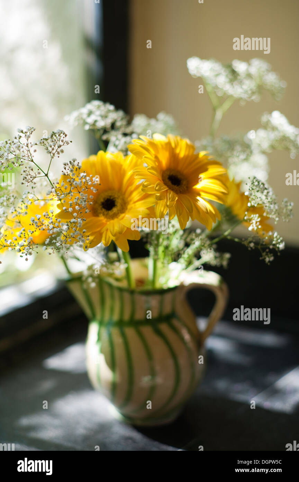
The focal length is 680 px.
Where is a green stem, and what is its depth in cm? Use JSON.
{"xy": [127, 268], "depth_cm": 68.0}
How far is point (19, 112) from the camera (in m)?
0.988
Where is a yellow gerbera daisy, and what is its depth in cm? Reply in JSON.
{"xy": [180, 178], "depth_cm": 59.1}
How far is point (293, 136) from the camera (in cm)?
71.4
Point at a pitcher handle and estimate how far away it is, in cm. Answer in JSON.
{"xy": [208, 285], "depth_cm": 71.6}
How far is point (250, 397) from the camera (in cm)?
84.1
